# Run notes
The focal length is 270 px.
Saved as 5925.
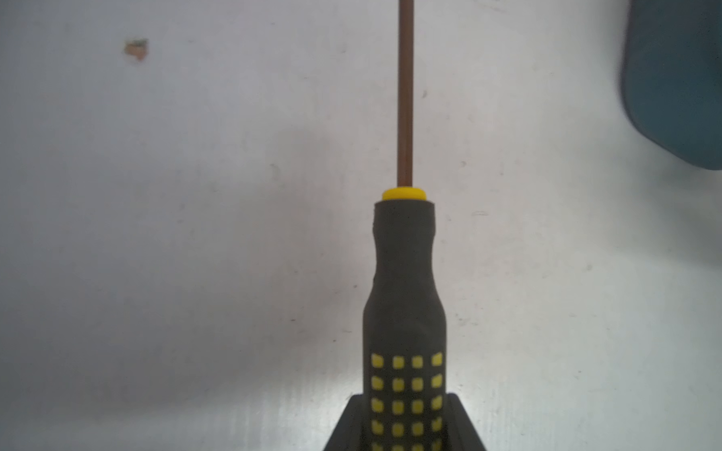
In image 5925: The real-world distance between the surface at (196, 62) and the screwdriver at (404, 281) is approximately 5.8 inches.
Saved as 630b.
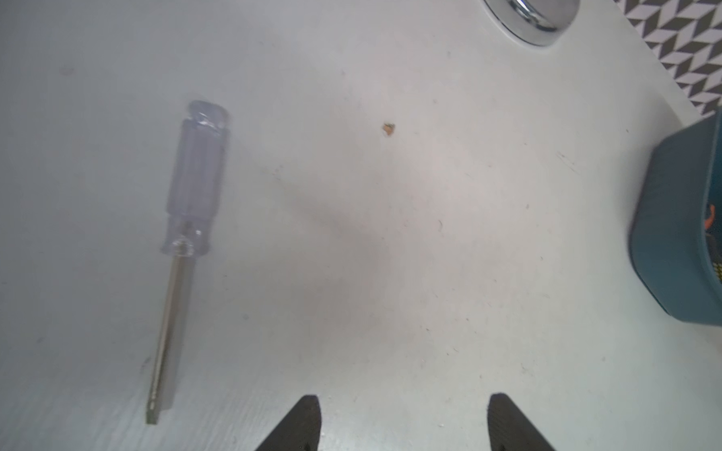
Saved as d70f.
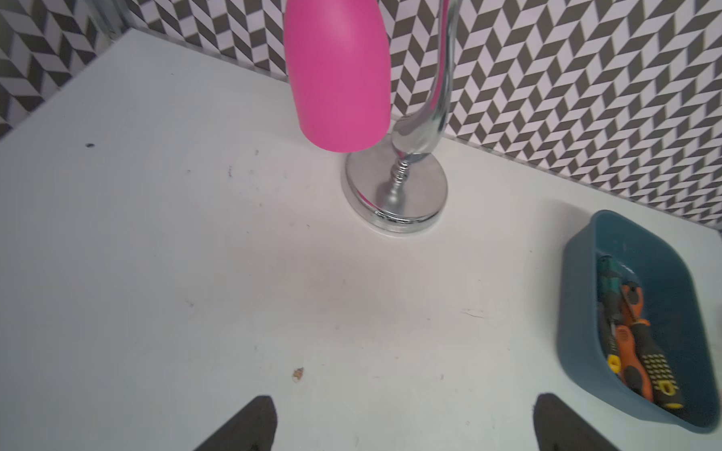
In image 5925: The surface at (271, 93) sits 6.1 inches from the camera.
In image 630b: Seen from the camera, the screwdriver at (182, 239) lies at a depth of 5.9 inches.
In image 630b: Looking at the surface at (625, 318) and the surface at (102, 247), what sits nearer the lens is the surface at (102, 247).
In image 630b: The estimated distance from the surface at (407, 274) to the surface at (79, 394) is 6.8 inches.
